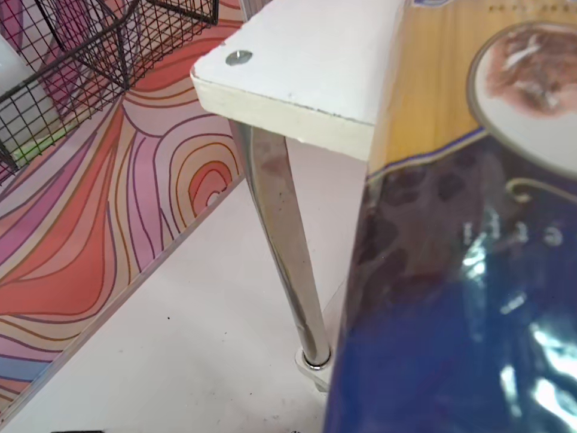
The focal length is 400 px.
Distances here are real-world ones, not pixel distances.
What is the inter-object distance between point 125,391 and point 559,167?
0.508 meters

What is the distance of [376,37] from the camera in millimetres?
179

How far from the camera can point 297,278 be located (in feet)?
0.951

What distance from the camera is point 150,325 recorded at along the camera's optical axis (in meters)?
0.526

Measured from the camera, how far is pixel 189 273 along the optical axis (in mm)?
572

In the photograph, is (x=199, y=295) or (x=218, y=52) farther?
(x=199, y=295)

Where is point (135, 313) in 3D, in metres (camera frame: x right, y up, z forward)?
(-0.209, -0.126, 0.543)

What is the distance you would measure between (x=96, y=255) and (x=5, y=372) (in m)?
0.182

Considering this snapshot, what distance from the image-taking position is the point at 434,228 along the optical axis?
3.12 inches

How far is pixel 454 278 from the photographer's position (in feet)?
0.235

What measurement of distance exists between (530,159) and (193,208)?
653 mm

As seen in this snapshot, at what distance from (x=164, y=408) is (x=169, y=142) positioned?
1.171 feet

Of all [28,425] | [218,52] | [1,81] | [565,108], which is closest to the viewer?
[565,108]

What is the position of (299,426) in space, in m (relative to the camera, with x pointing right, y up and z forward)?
(0.011, -0.209, 0.408)

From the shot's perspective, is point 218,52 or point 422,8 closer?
point 422,8

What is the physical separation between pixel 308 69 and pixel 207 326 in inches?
15.88

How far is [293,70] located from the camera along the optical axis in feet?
0.568

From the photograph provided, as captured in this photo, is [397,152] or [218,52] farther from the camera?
[218,52]

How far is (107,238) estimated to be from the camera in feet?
1.937

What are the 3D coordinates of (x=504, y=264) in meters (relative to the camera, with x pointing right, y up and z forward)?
(0.038, -0.008, 0.070)

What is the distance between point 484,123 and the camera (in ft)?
0.299

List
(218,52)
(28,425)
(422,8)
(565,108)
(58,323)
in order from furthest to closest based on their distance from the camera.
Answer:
(58,323) > (28,425) > (218,52) > (422,8) > (565,108)
